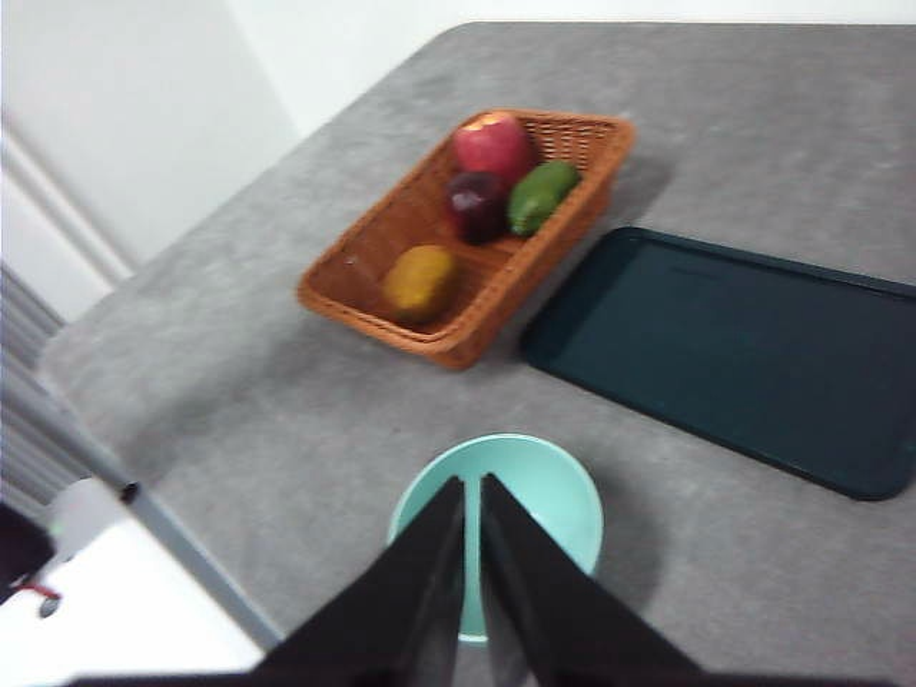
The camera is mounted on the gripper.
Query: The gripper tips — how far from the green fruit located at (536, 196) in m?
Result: 0.439
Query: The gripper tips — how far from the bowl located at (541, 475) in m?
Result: 0.272
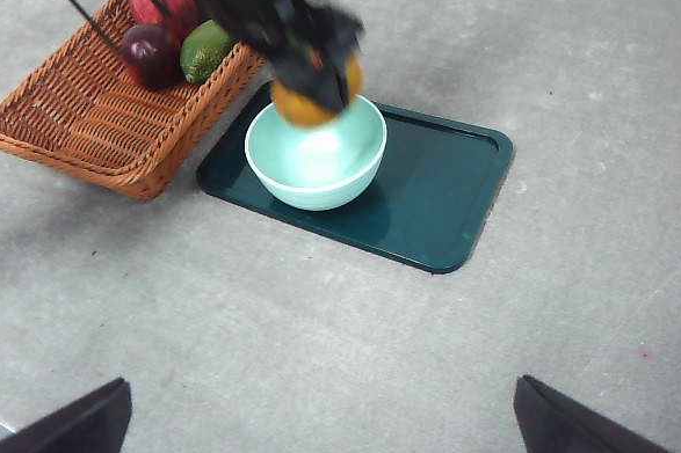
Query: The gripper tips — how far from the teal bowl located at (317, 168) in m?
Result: 0.381
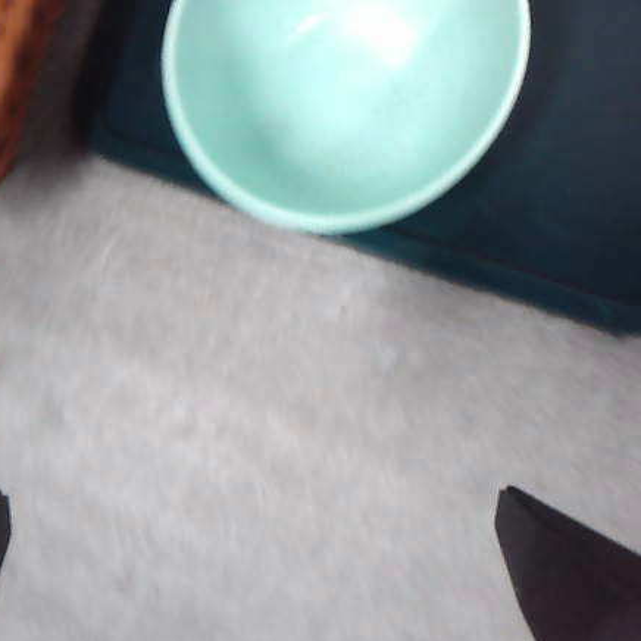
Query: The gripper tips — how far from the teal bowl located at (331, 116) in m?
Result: 0.198
